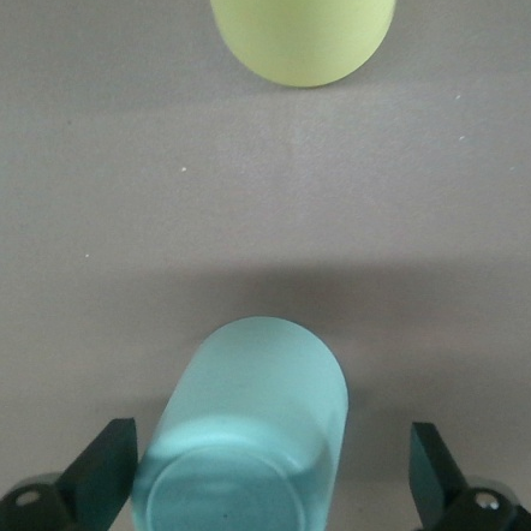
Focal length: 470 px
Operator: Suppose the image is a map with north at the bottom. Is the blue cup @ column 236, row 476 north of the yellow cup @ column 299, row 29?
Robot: yes
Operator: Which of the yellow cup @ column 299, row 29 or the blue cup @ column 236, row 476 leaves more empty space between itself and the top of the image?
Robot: the blue cup
